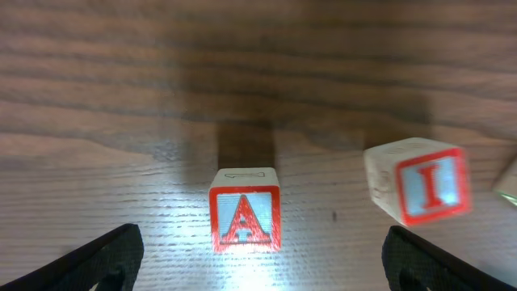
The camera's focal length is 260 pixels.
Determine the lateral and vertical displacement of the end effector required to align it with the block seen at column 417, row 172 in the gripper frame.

Right by 2.6 in; up by 0.5 in

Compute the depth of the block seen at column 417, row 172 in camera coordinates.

4.3 in

